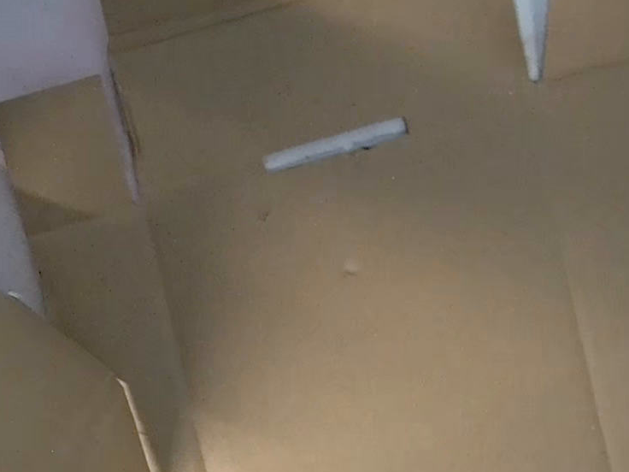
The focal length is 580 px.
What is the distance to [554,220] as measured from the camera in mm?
267

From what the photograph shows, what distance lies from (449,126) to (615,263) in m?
0.083

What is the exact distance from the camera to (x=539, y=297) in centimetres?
26.4

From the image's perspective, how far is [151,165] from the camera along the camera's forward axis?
8.88 inches

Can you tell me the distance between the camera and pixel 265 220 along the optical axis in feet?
0.778

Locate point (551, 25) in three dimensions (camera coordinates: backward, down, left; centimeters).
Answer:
(-25.6, -7.3, -8.2)

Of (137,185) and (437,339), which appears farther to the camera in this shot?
(437,339)

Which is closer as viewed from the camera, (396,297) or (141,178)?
(141,178)

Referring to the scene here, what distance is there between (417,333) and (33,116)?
17.4 centimetres

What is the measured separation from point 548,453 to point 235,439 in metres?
0.124

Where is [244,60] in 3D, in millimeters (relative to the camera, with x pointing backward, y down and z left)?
(-237, -65, 29)

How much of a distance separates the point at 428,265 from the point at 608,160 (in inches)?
3.11

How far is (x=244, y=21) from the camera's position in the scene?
0.238 metres

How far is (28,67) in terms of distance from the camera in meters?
0.217

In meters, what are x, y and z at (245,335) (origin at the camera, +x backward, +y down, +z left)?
(-0.233, 0.038, 0.028)

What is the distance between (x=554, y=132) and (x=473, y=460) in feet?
0.413

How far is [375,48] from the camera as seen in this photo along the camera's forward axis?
0.250 metres

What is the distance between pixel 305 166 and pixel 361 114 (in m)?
0.029

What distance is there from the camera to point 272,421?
0.235 m

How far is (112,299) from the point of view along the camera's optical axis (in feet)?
0.721

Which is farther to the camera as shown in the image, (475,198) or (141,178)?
(475,198)
